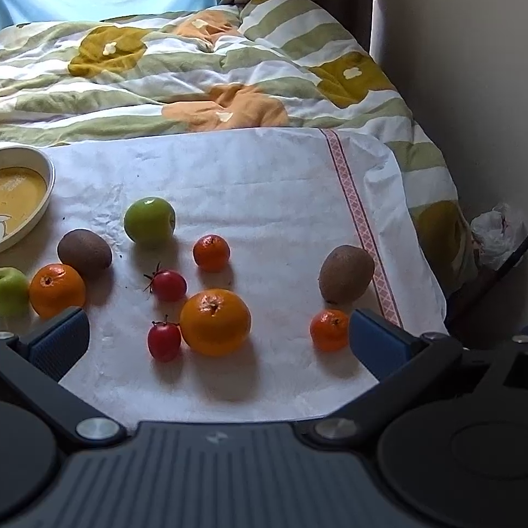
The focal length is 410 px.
I'd like to know the width of the cherry tomato at (162, 340).
~30 mm
Which one is farther, camera-wise: the white cloth at (262, 188) or the cherry tomato at (162, 340)?
the white cloth
